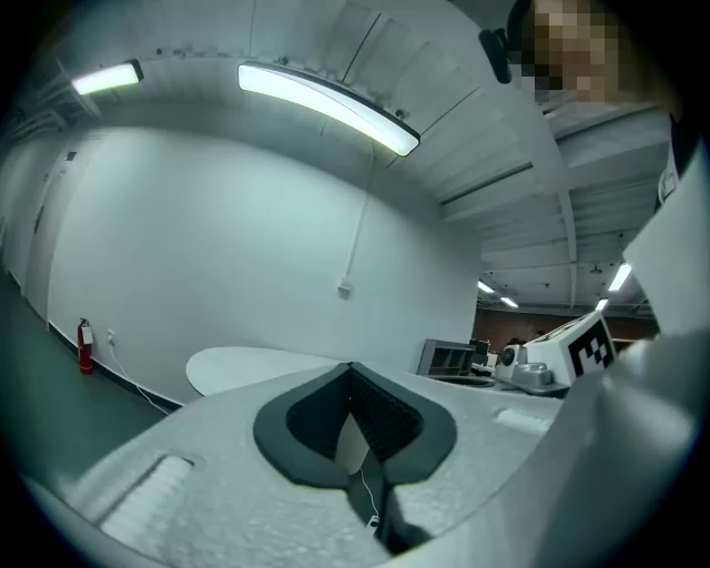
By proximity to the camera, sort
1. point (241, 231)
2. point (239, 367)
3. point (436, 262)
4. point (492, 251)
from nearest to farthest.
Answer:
point (239, 367)
point (241, 231)
point (436, 262)
point (492, 251)

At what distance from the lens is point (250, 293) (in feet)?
3.24

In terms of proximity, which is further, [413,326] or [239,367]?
[413,326]

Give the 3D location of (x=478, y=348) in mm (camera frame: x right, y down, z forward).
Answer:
(2697, 1462, 3018)

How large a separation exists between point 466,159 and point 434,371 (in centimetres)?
198.8

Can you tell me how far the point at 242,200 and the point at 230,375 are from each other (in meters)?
1.08

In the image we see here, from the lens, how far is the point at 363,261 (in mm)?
1315

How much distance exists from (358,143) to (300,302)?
145.7 cm

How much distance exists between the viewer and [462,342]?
1.84m

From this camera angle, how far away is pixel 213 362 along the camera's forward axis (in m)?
0.60

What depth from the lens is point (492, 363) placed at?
279.4 cm

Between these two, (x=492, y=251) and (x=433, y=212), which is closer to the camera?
(x=433, y=212)

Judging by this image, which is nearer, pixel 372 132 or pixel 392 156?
pixel 372 132

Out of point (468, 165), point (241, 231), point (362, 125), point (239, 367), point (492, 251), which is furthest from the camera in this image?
point (492, 251)

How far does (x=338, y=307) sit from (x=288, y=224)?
2.294ft

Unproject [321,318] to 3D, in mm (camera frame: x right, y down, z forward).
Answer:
(-241, 266, 1171)

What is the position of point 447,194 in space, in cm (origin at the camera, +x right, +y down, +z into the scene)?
(100.2, -94.5, 155.4)

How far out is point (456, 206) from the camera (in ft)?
5.10

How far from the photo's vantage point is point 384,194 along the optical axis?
141.4cm

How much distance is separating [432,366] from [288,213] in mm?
1839

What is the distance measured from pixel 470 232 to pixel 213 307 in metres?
2.85

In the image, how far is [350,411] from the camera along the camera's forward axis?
0.10 m

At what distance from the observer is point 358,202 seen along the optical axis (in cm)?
131.2
